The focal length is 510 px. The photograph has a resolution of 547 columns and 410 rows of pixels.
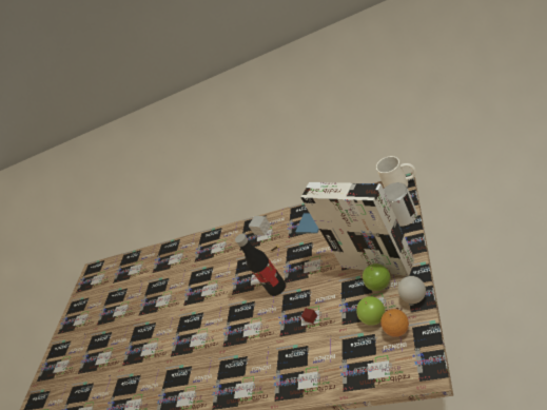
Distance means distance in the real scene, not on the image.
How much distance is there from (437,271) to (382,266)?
107.8cm

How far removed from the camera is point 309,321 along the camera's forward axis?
4.521 ft

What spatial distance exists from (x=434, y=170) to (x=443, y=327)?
0.949 metres

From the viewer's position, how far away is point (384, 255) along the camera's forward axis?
1318 millimetres

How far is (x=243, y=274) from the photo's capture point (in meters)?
1.623

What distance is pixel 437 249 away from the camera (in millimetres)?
2382

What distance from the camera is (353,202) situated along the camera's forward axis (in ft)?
3.950

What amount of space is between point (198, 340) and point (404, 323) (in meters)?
0.621

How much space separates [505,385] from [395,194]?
0.943 metres

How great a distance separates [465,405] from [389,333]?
34.58 inches

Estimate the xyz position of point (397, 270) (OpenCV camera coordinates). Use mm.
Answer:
(325, 170, 1343)

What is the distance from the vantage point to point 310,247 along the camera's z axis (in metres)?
1.576

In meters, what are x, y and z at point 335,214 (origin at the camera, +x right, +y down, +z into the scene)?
(0.154, 0.024, 1.274)

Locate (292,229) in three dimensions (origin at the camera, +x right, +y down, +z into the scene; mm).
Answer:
(62, 79, 1668)

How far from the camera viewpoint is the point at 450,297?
218.3cm

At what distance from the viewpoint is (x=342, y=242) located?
1.363 m

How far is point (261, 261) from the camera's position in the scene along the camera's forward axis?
141.7cm

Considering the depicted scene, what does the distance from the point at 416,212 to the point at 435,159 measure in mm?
1434

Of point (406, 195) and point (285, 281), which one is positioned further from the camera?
point (285, 281)
